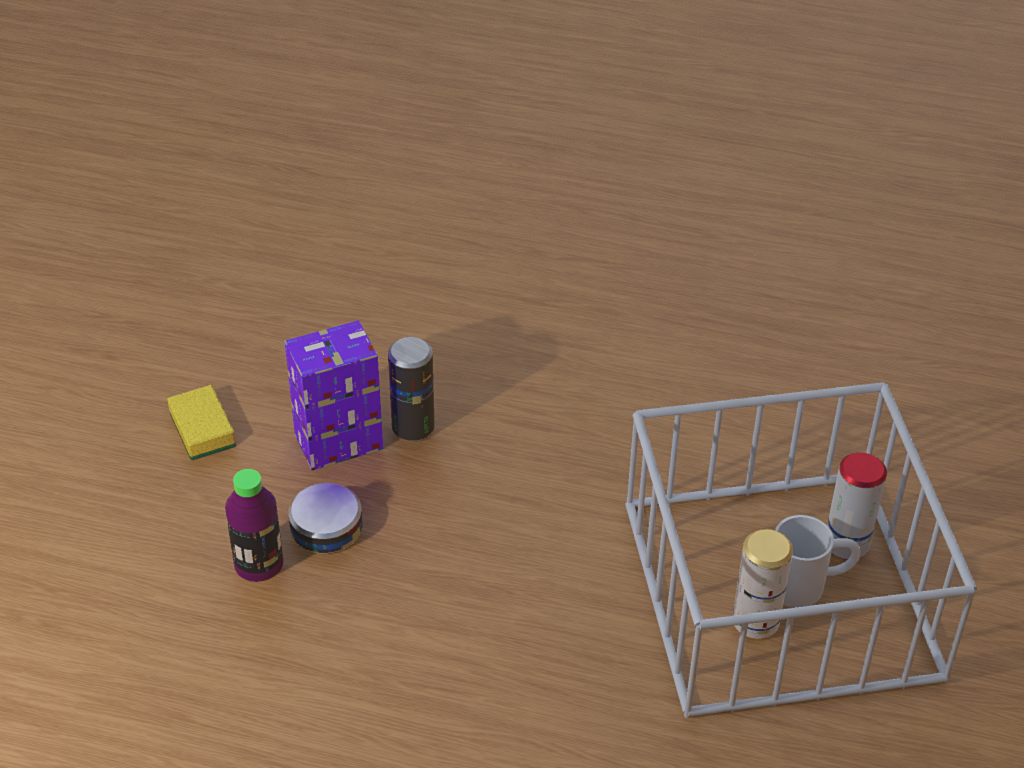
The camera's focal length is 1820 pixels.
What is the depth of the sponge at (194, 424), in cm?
221.3
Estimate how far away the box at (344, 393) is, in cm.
216.8
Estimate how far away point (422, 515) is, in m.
2.153
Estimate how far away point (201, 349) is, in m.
2.348
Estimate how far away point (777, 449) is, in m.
2.234
